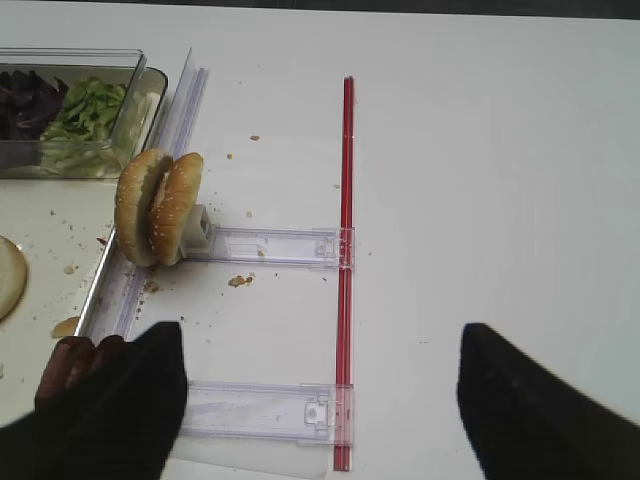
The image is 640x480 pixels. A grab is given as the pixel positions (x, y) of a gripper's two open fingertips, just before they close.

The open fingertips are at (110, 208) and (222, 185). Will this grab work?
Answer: Yes

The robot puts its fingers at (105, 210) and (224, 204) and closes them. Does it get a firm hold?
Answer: Yes

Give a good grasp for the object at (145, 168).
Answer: [[105, 234], [219, 177]]

